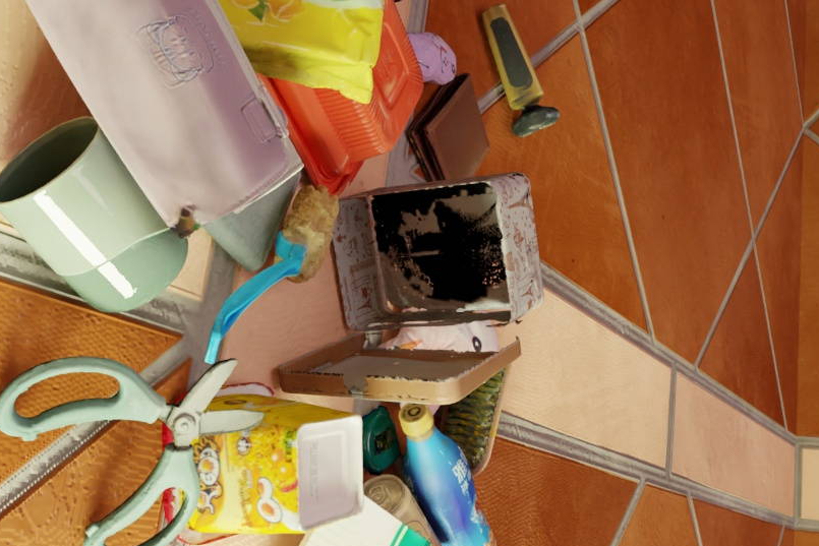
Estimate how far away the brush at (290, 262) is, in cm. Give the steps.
Edge pixels: (328, 191), (213, 363)
Physical size across the view: about 15.6 cm
Size in pixels = sqrt((328 - 213)^2 + (363 - 191)^2) = 207 px
Focal length: about 930 px
Distance from the camera = focal length * physical size / size in pixels = 930 * 15.6 / 207 = 70.1 cm
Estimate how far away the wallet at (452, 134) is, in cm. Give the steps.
Edge pixels: (440, 86), (466, 179)
Physical size across the view: about 10.6 cm
Size in pixels = sqrt((466 - 440)^2 + (179 - 86)^2) = 97 px
Distance from the camera = focal length * physical size / size in pixels = 930 * 10.6 / 97 = 101.6 cm
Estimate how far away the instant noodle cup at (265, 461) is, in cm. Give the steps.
Edge pixels: (194, 460), (364, 460)
Physical size across the view: about 12.6 cm
Size in pixels = 364 - 194 = 170 px
Distance from the camera = focal length * physical size / size in pixels = 930 * 12.6 / 170 = 68.9 cm
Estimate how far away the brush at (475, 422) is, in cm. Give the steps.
Edge pixels: (436, 423), (505, 379)
Physical size across the view: about 8.9 cm
Size in pixels = sqrt((505 - 436)^2 + (423 - 379)^2) = 82 px
Distance from the camera = focal length * physical size / size in pixels = 930 * 8.9 / 82 = 100.9 cm
